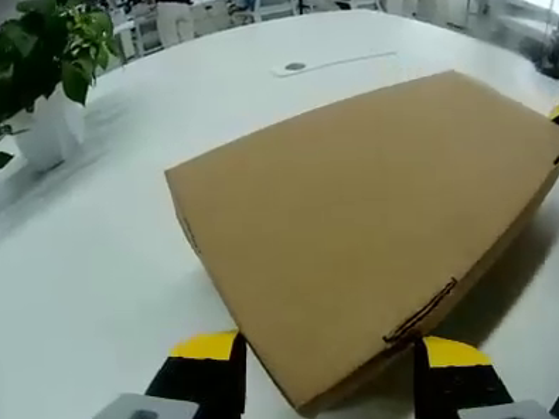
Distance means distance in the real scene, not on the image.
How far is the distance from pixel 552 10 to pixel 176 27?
14.896 ft

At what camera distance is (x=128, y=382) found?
0.576 feet

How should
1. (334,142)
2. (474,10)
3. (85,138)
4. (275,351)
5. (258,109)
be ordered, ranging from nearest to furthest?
(275,351)
(334,142)
(258,109)
(85,138)
(474,10)

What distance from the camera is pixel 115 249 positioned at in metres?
0.268

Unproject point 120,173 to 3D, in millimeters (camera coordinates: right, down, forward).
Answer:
(-217, -46, 361)

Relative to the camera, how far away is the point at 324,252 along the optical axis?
116mm

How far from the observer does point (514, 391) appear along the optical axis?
12.4 cm

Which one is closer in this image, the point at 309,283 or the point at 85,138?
the point at 309,283

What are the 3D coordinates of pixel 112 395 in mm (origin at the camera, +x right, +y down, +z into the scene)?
(-134, 139, 168)

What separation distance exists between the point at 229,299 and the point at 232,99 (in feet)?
1.359

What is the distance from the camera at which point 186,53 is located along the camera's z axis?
756 millimetres

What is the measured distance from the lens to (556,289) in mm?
162

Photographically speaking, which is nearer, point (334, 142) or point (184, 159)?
point (334, 142)

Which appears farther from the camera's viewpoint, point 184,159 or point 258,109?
point 258,109

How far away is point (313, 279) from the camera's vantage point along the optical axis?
109mm

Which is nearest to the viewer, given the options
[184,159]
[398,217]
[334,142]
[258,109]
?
[398,217]

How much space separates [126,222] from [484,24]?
486.2 centimetres

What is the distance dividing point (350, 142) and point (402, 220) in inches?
2.42

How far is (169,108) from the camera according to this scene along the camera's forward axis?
480 mm

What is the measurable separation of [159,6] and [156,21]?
0.152 metres

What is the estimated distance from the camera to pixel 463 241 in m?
0.107

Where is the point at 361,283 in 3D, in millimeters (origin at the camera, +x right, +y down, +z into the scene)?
(29, 28, 104)

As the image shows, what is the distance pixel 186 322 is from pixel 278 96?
359 mm
